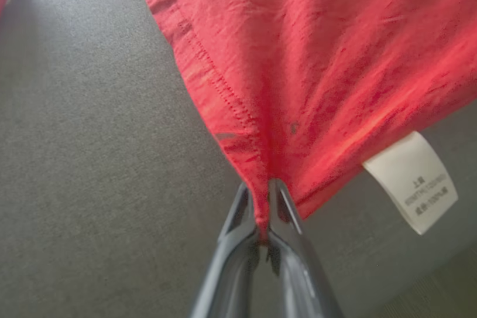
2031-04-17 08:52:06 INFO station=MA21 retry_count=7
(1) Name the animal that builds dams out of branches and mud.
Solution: The beaver
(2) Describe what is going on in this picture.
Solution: A gripper with two metallic-looking jaws is pinching the corner of a red piece of fabric above a dark grey surface. The fabric has a stitched hem and wrinkles, and a white tag with dark printing sticks out from its edge.
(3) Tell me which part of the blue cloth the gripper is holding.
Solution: The cloth is red; its corner is held.
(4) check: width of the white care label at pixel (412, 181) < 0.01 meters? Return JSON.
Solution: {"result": false}
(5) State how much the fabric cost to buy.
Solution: I can't tell its price from the photo.
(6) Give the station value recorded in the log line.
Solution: MA21
